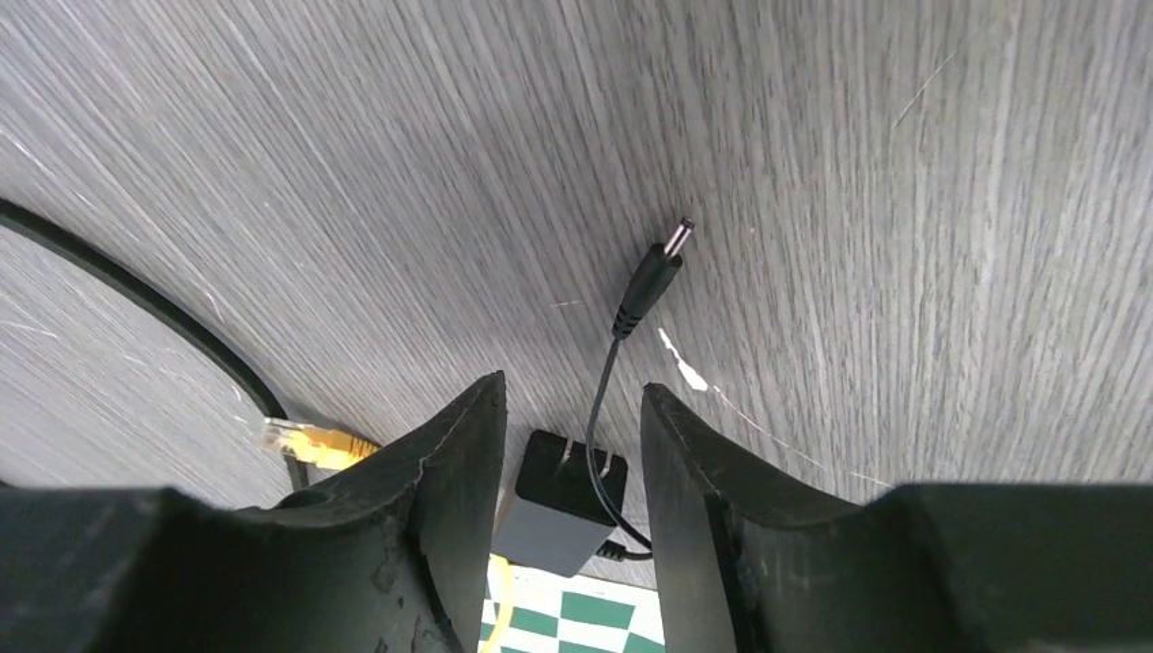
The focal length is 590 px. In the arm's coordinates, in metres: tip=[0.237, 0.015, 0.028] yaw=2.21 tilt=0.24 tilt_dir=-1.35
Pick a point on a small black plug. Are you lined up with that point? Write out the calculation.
Small black plug: pixel (662, 261)
Going straight down, the gripper lands at: (584, 340)
Gap right in the picture ≈ 0.018 m
Gap up in the picture ≈ 0.035 m
Picture right, in the arm's axes = (cos(yaw), sin(yaw)) = (cos(2.21), sin(2.21)) = (-0.597, 0.803)
Picture up, in the arm's axes = (-sin(yaw), cos(yaw)) = (-0.803, -0.597)
Move = gap right · picture right + gap up · picture up = 0.018 · (-0.597, 0.803) + 0.035 · (-0.803, -0.597) = (-0.039, -0.006) m
New position = tip + move = (0.237, 0.015) + (-0.039, -0.006) = (0.198, 0.009) m
Distance to move = √((-0.039)² + (-0.006)²) = 0.039 m
Lined up (within 0.02 m)? 0.039 ≥ 0.02, so no
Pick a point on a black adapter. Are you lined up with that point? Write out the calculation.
Black adapter: pixel (554, 523)
Going straight down, the gripper lands at: (584, 340)
Gap right in the picture ≈ -0.004 m
Gap up in the picture ≈ -0.059 m
Picture right, in the arm's axes = (cos(yaw), sin(yaw)) = (cos(2.21), sin(2.21)) = (-0.597, 0.803)
Picture up, in the arm's axes = (-sin(yaw), cos(yaw)) = (-0.803, -0.597)
Move = gap right · picture right + gap up · picture up = -0.004 · (-0.597, 0.803) + (-0.059) · (-0.803, -0.597) = (0.050, 0.032) m
New position = tip + move = (0.237, 0.015) + (0.050, 0.032) = (0.287, 0.047) m
Distance to move = √(0.050² + 0.032²) = 0.059 m
Lined up (within 0.02 m)? 0.059 ≥ 0.02, so no
